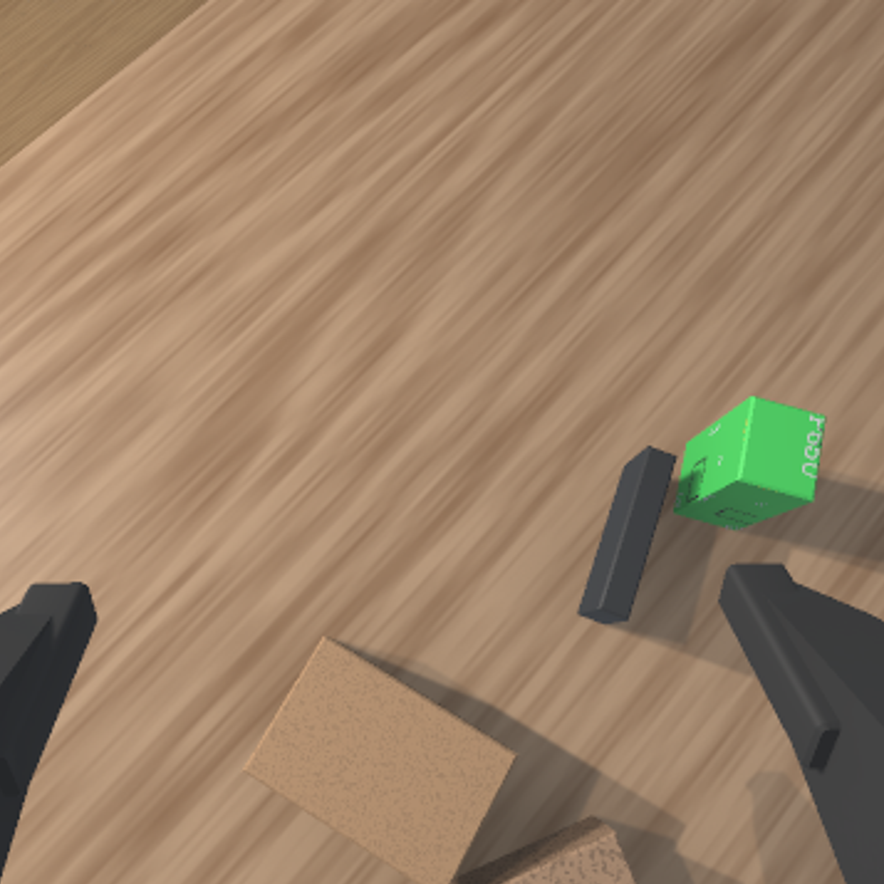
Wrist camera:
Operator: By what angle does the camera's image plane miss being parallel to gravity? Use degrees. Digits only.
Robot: 74
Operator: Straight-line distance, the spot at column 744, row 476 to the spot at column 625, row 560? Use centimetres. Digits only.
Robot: 4
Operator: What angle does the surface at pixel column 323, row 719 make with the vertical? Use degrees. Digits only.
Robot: 90
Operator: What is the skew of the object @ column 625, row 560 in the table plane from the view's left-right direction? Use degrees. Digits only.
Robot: 70
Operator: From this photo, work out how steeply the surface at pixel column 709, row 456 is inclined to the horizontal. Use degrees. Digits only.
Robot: 90
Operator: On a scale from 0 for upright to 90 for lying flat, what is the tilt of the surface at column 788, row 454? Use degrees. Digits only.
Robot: 90
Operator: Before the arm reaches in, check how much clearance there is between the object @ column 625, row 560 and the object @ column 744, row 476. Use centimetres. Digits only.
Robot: 1
